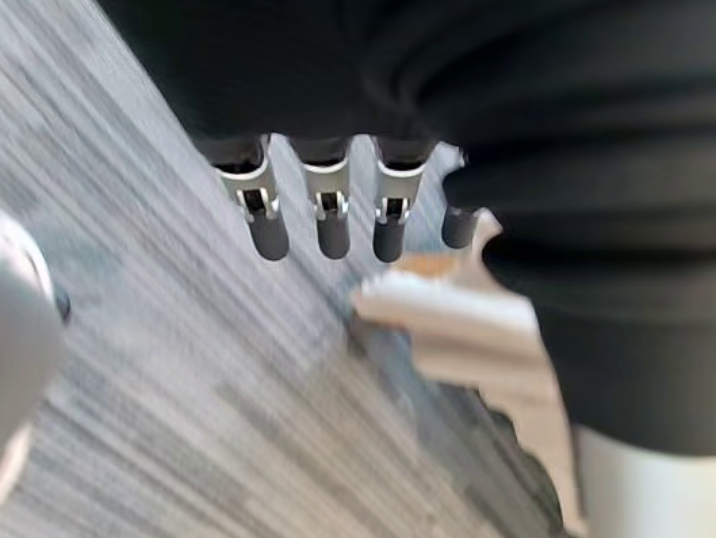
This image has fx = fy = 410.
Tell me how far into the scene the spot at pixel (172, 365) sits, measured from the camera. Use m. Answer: 0.587 m.
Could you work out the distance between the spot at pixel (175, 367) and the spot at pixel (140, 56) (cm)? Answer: 58.9 cm.
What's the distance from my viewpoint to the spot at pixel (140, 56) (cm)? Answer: 7.8 cm.
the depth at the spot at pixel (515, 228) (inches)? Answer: 2.8 in.
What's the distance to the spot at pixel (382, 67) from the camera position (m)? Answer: 0.066 m.
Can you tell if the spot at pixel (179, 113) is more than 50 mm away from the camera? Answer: Yes.
